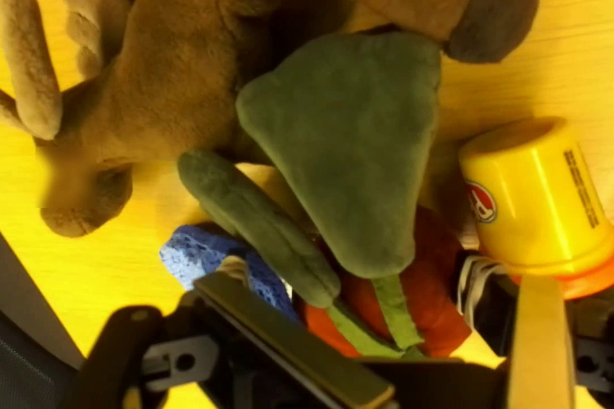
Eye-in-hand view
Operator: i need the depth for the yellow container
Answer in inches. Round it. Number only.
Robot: 6
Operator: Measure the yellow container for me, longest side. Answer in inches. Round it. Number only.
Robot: 3
